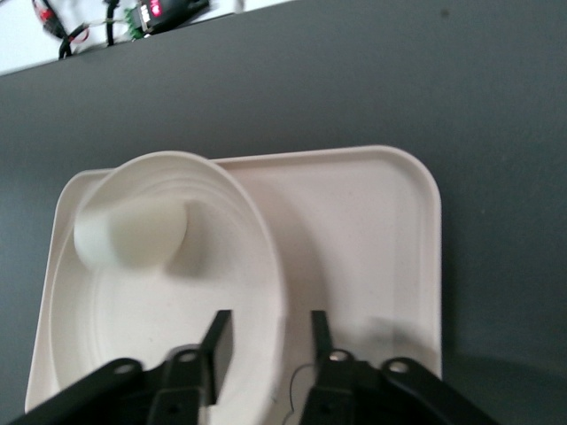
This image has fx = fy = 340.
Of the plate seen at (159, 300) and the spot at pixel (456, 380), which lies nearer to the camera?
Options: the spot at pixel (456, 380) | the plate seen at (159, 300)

the spot at pixel (456, 380)

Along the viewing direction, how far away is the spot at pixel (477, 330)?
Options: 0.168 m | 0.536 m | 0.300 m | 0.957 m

0.168 m

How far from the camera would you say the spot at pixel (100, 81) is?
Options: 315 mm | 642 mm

315 mm

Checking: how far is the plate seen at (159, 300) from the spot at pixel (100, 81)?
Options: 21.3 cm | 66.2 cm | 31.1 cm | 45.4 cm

21.3 cm

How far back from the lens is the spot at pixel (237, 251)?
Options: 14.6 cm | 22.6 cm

22.6 cm

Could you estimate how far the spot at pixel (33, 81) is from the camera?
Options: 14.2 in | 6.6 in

14.2 in

